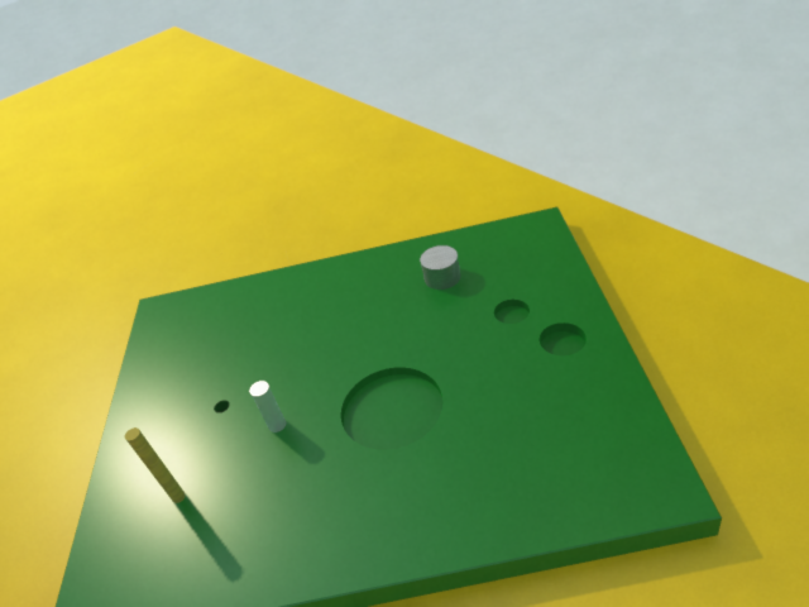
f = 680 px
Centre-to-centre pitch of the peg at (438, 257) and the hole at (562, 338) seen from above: 68 millimeters
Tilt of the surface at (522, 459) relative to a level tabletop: 0°
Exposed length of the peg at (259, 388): 22 millimeters
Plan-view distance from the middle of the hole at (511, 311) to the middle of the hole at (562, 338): 27 millimeters
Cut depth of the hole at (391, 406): 4 millimeters
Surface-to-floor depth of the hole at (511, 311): 4 millimeters
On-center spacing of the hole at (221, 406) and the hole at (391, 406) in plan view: 73 millimeters
